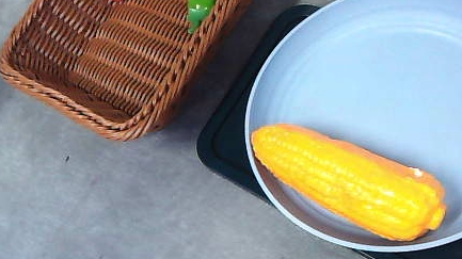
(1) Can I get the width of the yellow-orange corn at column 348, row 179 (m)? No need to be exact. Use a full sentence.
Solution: Measured across, the yellow-orange corn at column 348, row 179 comes to 0.05m.
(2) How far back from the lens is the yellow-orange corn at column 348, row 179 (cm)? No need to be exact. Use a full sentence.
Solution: In this image, the depth of the yellow-orange corn at column 348, row 179 is roughly 30cm.
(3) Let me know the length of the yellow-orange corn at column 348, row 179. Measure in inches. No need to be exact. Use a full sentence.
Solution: The maximum extent of the yellow-orange corn at column 348, row 179 is roughly 5in.
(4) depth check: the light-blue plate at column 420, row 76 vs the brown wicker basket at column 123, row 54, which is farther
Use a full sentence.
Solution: In this photo, of the light-blue plate at column 420, row 76 and the brown wicker basket at column 123, row 54, the more distant one is the brown wicker basket.
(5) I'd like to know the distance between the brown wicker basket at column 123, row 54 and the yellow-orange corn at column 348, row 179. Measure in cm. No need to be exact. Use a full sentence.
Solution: The direct distance between the brown wicker basket at column 123, row 54 and the yellow-orange corn at column 348, row 179 works out to 26cm.
